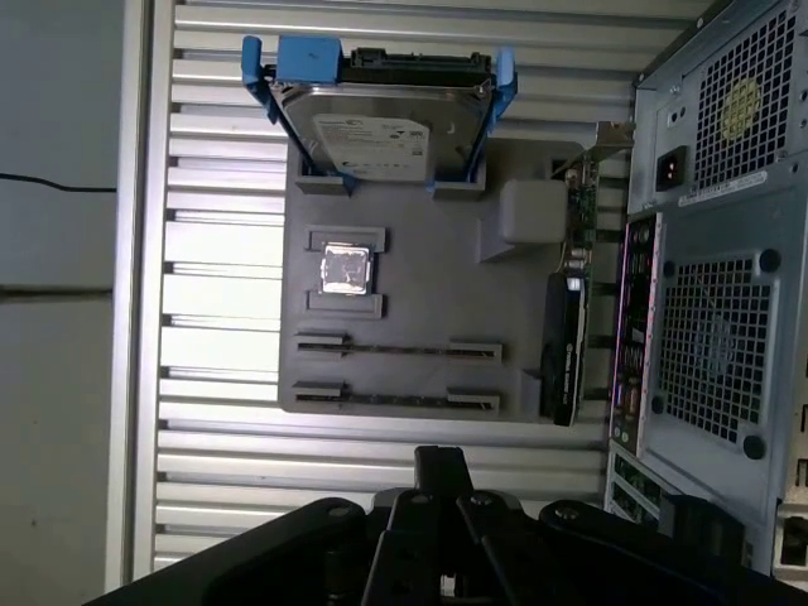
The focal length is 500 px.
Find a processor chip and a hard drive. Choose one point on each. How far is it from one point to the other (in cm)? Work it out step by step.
Processor chip: pixel (346, 264), depth ≈ 35.0 cm
Hard drive: pixel (371, 114), depth ≈ 23.7 cm
Offset in the image plane ≈ 6.7 cm
Depth offset = 35.0 − 23.7 = 11.3 cm
Total distance = √(offset in the image plane² + depth offset²) = √(6.7² + 11.3²) = 13.1 cm
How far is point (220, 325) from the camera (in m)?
0.371
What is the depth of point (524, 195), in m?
0.224
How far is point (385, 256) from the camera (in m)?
0.360
